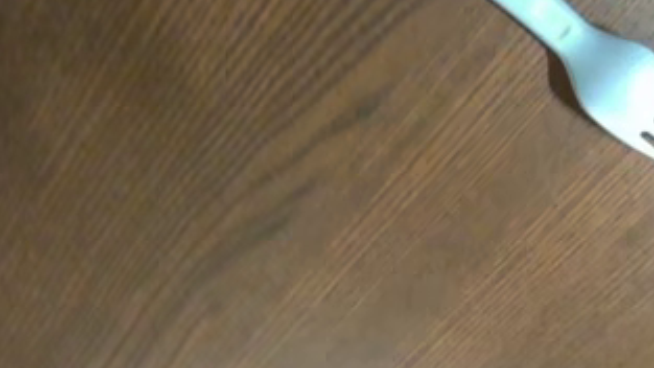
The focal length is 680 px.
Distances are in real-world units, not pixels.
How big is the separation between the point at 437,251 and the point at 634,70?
3.51 inches

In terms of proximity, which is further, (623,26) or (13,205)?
(13,205)

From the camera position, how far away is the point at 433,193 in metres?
0.23

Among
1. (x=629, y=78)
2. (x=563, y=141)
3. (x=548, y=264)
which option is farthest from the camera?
(x=548, y=264)

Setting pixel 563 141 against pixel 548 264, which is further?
pixel 548 264

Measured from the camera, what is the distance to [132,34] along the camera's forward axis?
0.21 metres

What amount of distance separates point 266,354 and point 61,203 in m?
0.09

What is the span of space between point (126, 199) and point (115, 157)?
1.5cm

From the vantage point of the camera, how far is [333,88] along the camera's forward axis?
0.695ft

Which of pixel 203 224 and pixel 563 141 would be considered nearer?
pixel 563 141

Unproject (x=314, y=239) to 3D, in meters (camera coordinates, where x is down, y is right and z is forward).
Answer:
(0.019, -0.003, 0.237)

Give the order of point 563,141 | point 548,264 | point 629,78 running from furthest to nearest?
point 548,264 → point 563,141 → point 629,78

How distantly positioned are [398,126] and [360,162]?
0.02 metres

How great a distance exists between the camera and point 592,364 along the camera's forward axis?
254 mm

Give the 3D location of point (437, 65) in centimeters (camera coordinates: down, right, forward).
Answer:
(-3.6, 3.4, 20.6)

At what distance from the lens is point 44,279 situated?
252 mm

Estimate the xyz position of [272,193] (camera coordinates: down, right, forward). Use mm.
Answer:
(3, -17, 230)

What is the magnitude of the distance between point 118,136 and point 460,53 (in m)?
0.11

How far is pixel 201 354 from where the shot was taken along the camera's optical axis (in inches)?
10.36

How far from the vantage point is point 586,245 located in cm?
23.0

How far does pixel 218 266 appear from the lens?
0.803ft

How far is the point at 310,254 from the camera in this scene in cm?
23.9

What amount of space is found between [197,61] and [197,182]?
0.04 meters
